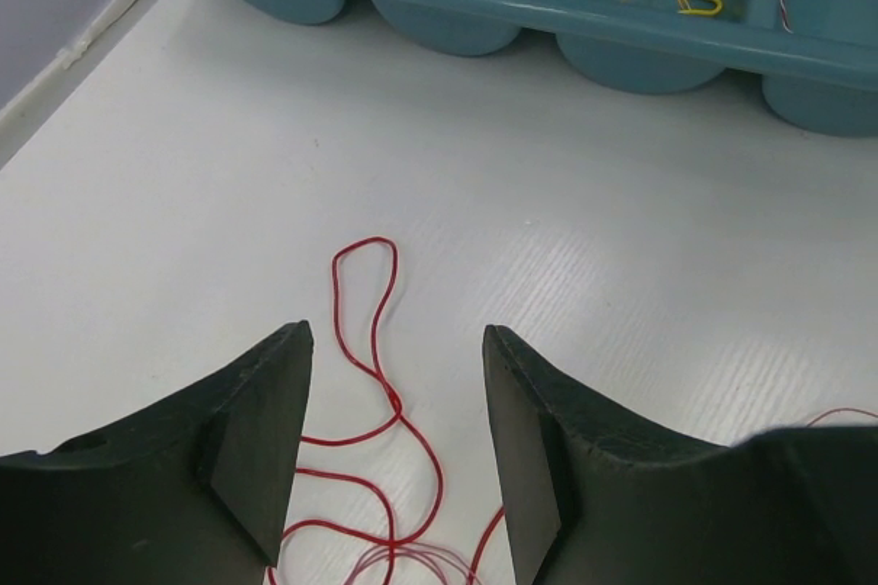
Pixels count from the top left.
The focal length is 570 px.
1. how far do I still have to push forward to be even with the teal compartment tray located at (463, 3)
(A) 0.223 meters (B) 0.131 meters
A
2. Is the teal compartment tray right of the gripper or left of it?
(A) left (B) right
B
